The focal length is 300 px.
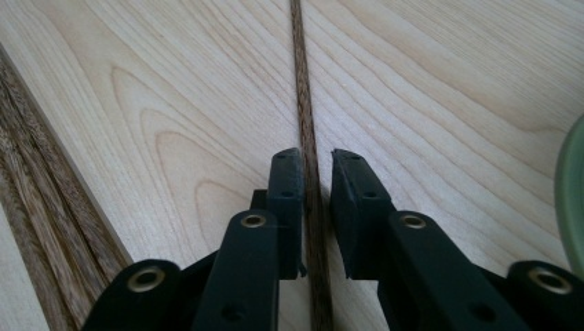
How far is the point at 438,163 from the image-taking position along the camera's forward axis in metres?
0.119

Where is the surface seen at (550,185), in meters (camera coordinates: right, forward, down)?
(0.100, 0.115, 0.008)

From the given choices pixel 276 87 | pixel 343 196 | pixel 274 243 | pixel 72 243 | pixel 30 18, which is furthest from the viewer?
pixel 30 18

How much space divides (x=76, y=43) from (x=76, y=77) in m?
0.023

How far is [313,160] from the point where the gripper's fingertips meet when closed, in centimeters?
0.8

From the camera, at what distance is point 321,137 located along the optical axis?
0.124m

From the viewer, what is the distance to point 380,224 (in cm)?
7.4

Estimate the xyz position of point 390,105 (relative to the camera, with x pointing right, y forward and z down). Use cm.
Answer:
(4.3, 13.1, -2.6)

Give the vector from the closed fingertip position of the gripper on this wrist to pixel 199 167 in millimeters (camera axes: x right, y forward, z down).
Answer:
(-45, 6, -6)

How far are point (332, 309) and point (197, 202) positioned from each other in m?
0.061

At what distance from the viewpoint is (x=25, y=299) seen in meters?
0.098

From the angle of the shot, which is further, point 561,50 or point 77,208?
point 561,50

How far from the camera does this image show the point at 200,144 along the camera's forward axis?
123 millimetres

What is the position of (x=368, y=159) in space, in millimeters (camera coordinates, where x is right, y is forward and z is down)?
(31, 120, -2)

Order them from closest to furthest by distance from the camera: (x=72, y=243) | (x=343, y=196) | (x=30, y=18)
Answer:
(x=343, y=196), (x=72, y=243), (x=30, y=18)

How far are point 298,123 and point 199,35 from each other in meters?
0.072

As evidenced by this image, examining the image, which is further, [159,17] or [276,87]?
[159,17]

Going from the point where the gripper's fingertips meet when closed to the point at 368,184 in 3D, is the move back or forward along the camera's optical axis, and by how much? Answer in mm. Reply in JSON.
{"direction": "back", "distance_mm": 34}

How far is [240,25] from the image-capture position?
0.502 feet

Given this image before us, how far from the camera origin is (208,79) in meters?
0.138

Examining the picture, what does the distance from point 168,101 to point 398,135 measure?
0.331ft

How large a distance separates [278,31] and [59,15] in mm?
116

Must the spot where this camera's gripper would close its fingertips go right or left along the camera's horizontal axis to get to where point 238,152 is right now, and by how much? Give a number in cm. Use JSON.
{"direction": "left", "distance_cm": 3.0}

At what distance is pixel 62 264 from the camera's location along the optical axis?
0.101 metres

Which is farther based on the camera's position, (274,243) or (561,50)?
(561,50)

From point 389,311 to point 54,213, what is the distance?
11.7 centimetres

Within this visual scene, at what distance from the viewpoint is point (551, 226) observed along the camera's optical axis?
10.8 cm
